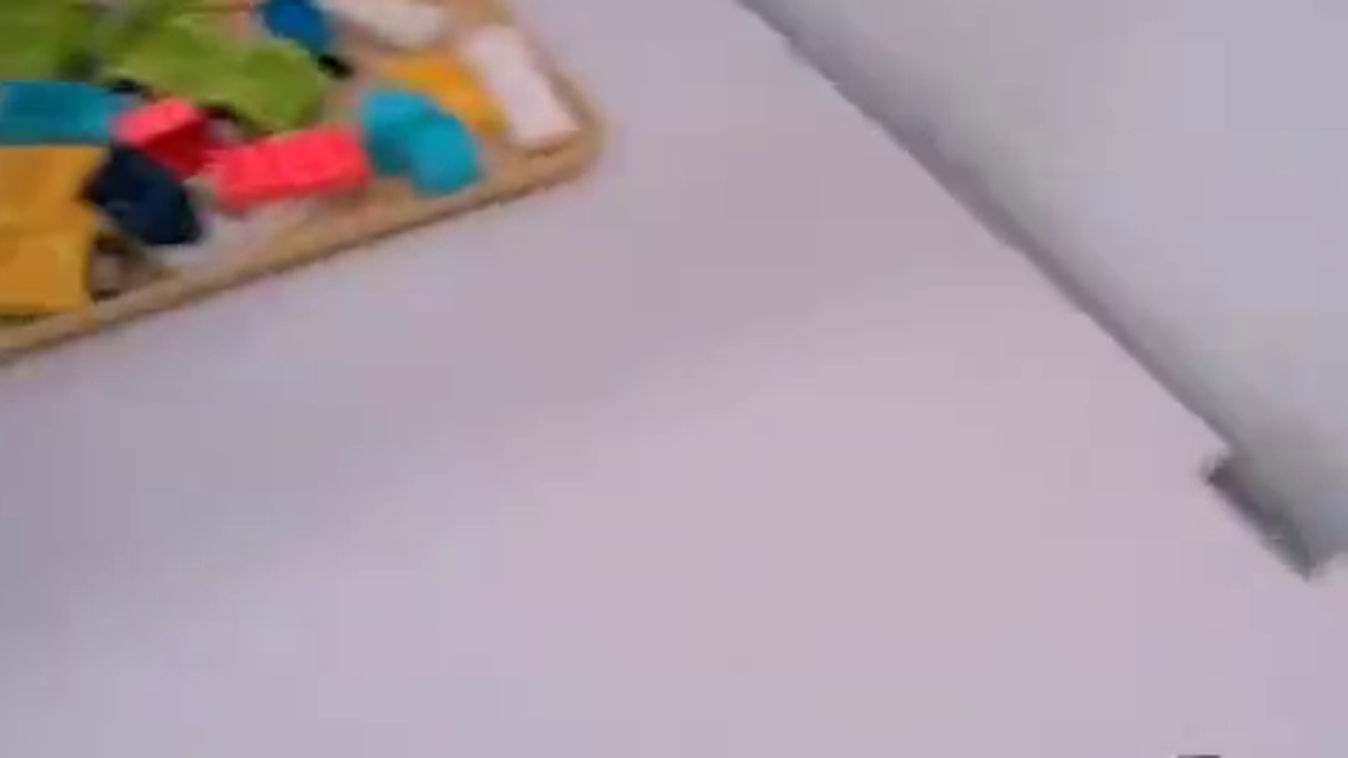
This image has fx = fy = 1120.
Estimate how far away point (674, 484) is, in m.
0.474
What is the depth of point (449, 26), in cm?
64.0
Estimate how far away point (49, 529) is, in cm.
41.7
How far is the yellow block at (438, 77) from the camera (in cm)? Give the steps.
True size ≈ 6.2 cm
Opposite edges: (399, 57), (502, 112)
Size in the image = √((502 - 399)² + (112 - 57)²) = 117 px
Distance = focal length · true size / size in the image = 1120 · 6.2 / 117 = 59.4 cm
